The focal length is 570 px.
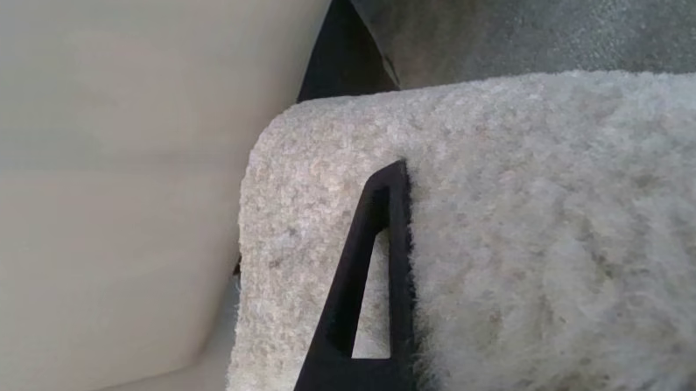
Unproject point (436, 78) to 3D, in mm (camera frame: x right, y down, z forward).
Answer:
(70, -93, 443)

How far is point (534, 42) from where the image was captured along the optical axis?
345 millimetres

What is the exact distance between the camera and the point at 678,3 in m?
0.26

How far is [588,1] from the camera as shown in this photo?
0.31 m

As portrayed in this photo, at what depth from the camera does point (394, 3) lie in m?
0.48

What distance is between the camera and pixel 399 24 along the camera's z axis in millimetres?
480

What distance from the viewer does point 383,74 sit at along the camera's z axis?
514mm

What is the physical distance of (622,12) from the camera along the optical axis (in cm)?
28.8

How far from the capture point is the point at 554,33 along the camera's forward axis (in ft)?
1.08

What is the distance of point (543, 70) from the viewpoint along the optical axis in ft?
1.12
